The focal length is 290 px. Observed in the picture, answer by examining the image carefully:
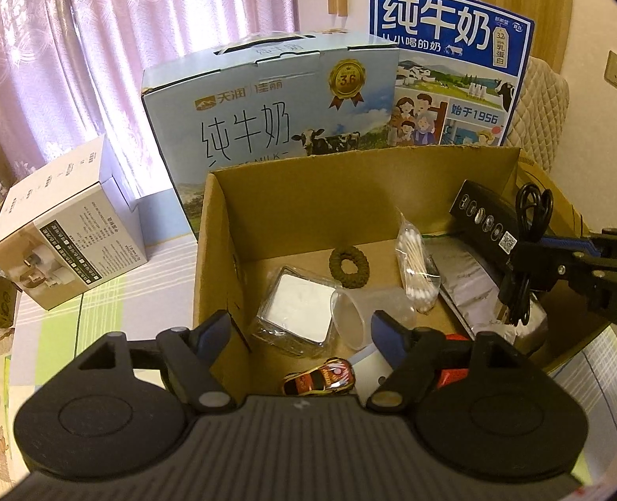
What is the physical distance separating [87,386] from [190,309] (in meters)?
0.249

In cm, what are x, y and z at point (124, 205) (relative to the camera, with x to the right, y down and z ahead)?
(-22.3, -5.4, 30.3)

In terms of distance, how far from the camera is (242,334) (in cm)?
23.2

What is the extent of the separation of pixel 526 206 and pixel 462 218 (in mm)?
140

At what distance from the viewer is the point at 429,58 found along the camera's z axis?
29.7 centimetres

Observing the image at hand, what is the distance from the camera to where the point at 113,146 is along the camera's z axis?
0.985 m

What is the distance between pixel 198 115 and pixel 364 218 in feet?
0.626

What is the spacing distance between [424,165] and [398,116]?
0.167m

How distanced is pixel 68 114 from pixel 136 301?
1.103 metres

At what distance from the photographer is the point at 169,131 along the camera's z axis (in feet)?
0.739

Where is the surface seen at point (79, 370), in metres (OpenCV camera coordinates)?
(-0.062, 0.033, 0.057)

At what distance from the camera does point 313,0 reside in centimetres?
69.1

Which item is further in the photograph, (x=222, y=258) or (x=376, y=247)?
(x=376, y=247)

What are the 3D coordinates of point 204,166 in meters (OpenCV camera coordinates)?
(-0.102, -0.082, 0.269)

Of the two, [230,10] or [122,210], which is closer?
[122,210]

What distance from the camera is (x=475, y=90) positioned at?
310 mm

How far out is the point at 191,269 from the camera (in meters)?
0.322

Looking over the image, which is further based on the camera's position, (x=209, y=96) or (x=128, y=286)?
(x=128, y=286)

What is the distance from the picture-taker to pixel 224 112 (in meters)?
0.238

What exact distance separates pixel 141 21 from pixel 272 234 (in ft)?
3.502

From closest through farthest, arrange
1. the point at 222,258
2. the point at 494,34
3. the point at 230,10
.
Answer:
the point at 222,258 < the point at 494,34 < the point at 230,10

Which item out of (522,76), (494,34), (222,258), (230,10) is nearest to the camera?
(222,258)

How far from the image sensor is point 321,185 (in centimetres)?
25.6
